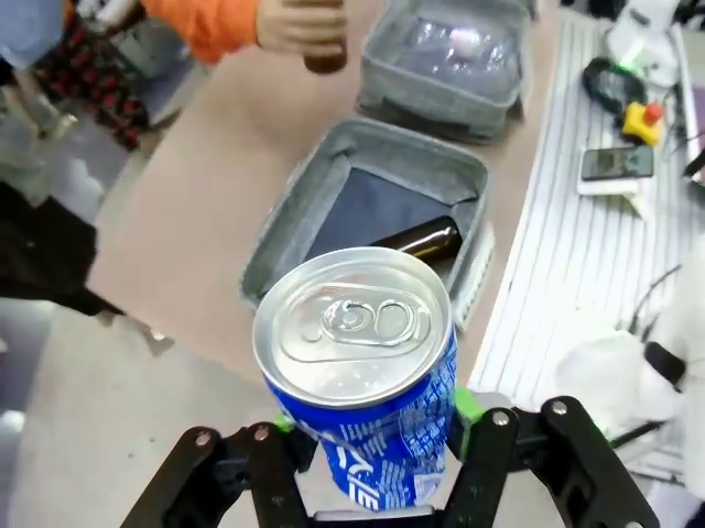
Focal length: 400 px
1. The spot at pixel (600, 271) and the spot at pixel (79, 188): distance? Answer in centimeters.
Just about 217.7 cm.
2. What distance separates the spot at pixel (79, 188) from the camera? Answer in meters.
Looks like 1.686 m.
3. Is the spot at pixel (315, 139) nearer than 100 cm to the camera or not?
yes
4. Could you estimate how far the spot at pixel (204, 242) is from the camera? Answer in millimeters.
556 mm, roughly.
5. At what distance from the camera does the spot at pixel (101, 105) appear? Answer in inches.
That's 48.3 in.
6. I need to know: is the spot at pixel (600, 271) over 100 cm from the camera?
no
